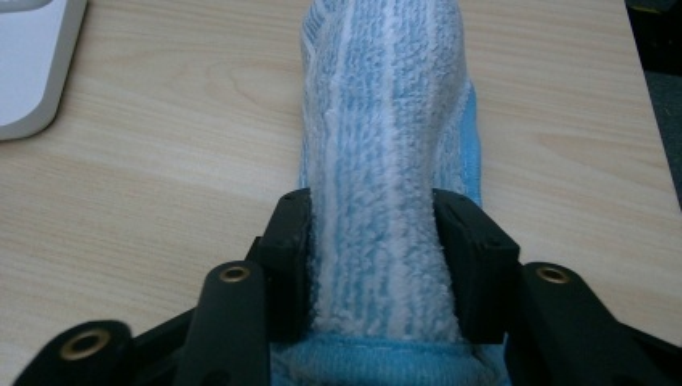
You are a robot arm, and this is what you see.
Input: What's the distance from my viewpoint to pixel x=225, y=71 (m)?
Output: roughly 0.186 m
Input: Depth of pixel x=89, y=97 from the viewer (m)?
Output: roughly 0.176 m
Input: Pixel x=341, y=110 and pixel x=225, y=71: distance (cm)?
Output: roughly 12.0 cm
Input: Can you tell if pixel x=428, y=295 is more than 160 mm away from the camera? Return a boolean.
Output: false
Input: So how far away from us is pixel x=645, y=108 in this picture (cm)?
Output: roughly 17.6 cm
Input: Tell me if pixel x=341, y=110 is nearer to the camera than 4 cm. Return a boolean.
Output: false
